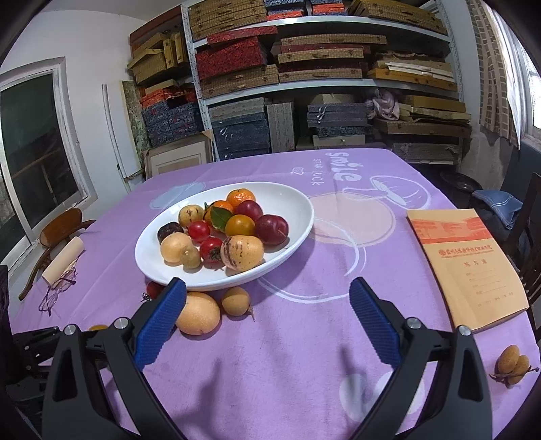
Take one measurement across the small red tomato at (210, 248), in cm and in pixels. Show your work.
Real span ≈ 2.9 cm
Endpoints: (209, 262), (211, 237)
Span in pixels = √((211 - 209)² + (262 - 237)²) = 25 px
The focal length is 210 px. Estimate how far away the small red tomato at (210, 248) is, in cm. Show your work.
Distance = focal length × real span / span in pixels = 210 × 2.9 / 25 = 24.4 cm
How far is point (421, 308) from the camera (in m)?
0.152
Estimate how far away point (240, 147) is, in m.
1.409
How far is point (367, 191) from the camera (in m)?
0.368
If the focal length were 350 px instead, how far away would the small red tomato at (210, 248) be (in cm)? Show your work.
Distance = focal length × real span / span in pixels = 350 × 2.9 / 25 = 40.6 cm
